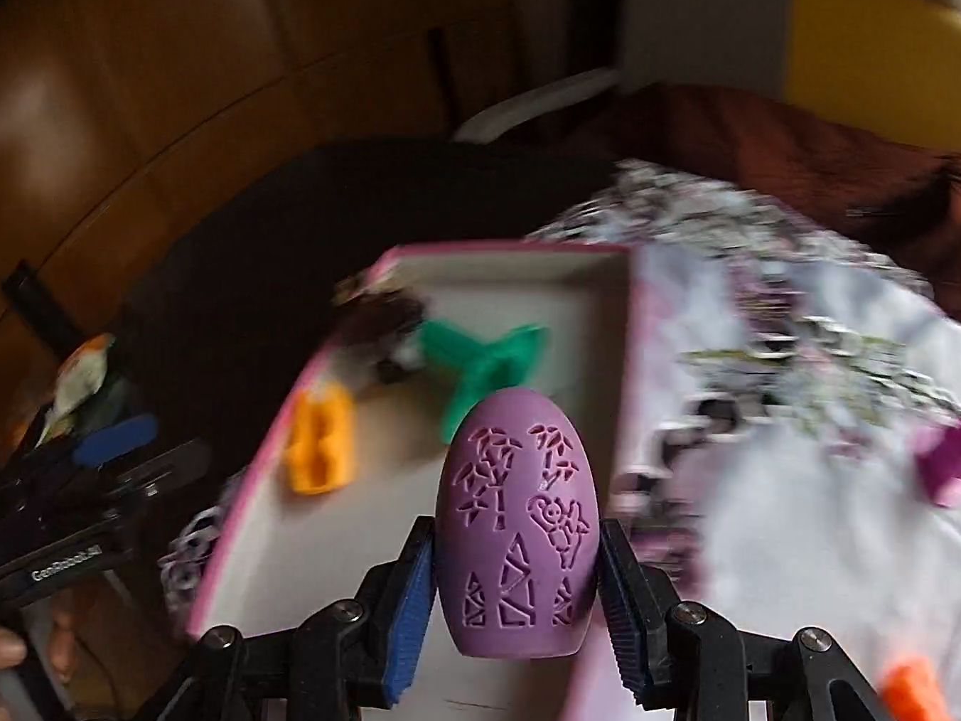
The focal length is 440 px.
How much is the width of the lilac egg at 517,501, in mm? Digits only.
40
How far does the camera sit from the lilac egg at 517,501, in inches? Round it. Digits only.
4
